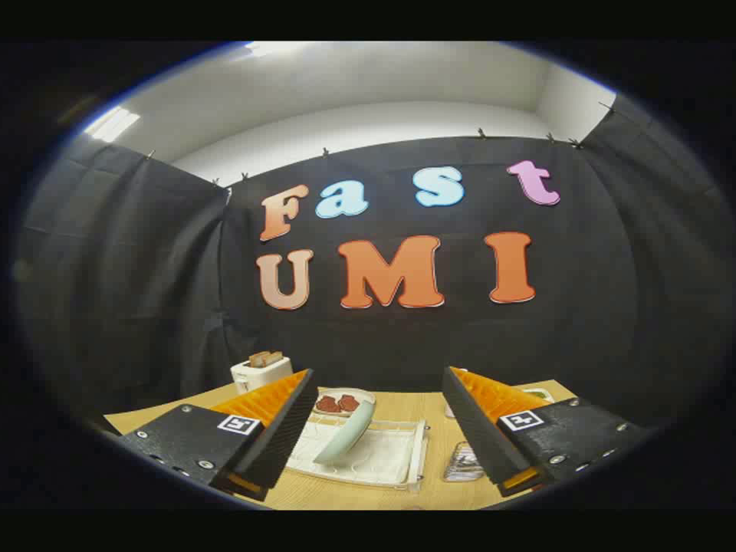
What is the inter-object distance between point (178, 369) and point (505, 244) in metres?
1.453

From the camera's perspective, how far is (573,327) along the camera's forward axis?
2.182 feet

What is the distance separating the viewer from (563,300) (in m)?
0.694

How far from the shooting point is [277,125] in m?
1.314

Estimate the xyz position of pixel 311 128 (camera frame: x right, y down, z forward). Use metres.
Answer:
(-0.340, -1.021, 1.236)

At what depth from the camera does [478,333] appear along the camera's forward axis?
0.779m

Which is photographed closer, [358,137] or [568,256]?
[568,256]

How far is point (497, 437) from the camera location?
60mm

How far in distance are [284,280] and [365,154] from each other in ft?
2.348

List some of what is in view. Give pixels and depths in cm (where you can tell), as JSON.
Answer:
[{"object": "plate", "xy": [345, 433]}, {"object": "dish rack", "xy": [364, 460], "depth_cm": 36.7}]

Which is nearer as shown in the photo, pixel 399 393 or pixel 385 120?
pixel 399 393

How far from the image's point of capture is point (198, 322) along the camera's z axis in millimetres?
952

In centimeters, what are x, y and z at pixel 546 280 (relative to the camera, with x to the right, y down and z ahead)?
(62.7, 1.3, 72.5)

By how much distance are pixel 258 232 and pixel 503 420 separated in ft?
3.971

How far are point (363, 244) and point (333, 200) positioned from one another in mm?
264

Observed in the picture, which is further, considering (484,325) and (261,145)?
(261,145)

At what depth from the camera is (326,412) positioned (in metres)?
0.591

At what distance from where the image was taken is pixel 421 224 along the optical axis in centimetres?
87.9
